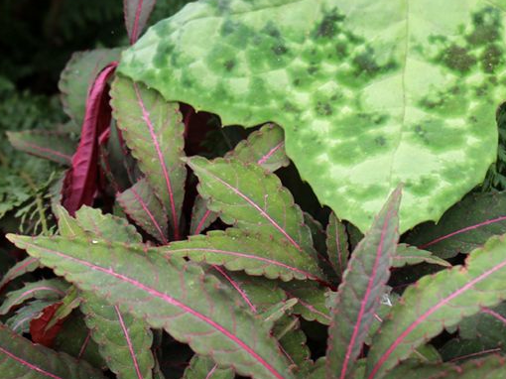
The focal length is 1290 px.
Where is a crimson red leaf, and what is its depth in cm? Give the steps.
Position in the image: (89, 144)
Edges: (73, 211), (109, 64)
Size in pixels = sqrt((109 - 73)^2 + (211 - 64)^2) = 151 px
Actual size: about 7.8 cm
Distance = focal length * actual size / size in pixels = 1290 * 7.8 / 151 = 66.6 cm
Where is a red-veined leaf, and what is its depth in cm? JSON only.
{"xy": [463, 292], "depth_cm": 52.9}
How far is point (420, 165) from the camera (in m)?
0.609
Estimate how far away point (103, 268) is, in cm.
54.8
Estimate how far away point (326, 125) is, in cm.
63.1
